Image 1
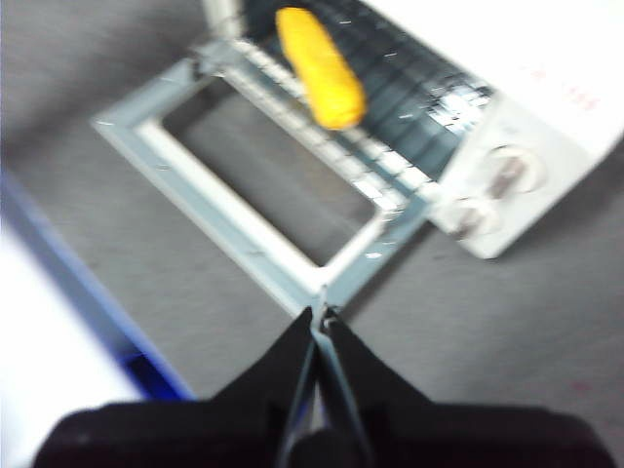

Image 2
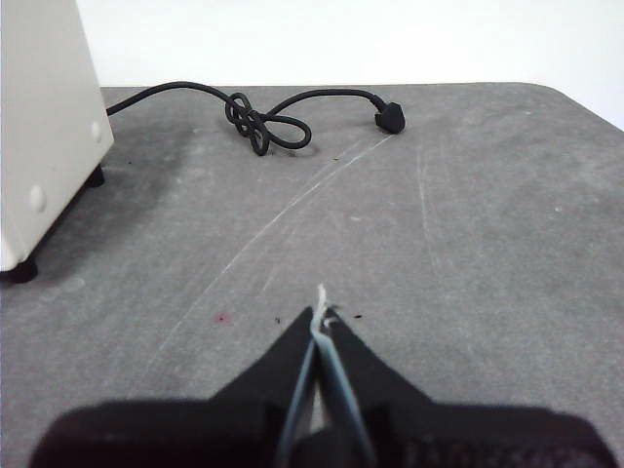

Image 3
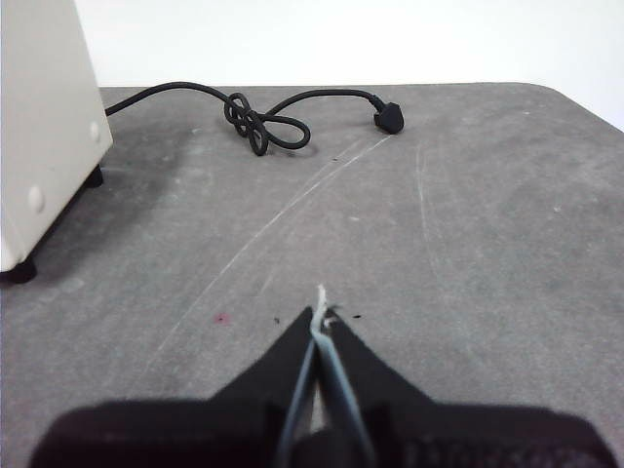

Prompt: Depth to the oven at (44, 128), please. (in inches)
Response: 12 in

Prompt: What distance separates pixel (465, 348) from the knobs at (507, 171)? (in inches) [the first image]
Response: 7 in

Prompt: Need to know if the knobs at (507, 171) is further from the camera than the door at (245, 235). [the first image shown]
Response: no

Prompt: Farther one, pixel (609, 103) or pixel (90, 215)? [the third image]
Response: pixel (609, 103)

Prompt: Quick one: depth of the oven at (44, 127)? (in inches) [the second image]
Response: 12 in

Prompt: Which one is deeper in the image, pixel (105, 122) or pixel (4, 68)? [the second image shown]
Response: pixel (105, 122)

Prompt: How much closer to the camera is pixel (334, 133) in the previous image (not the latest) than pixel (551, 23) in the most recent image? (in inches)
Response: 4 in

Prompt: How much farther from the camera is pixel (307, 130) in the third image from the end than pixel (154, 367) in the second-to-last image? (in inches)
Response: 7 in

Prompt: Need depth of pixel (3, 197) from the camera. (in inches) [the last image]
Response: 10 in

